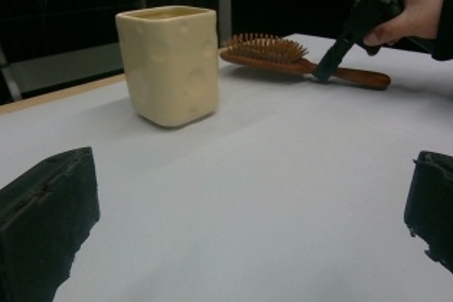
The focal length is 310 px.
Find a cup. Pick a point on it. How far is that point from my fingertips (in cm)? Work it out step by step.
Where the fingertips would meet: pixel (250, 154), depth: about 11.2 cm
Cup: pixel (169, 62), depth: about 29.5 cm
Ahead = object depth - fingertip depth = 29.5 - 11.2 = 18.3 cm
Right of the fingertips: about -6.0 cm
Down from the fingertips: about -8.3 cm
Total distance = sqrt(ahead^2 + right^2 + down^2) = sqrt(18.3^2 + (-6.0)^2 + (-8.3)^2) = 21.0 cm
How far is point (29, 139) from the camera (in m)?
0.33
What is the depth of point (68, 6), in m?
1.58
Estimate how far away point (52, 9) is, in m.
1.54
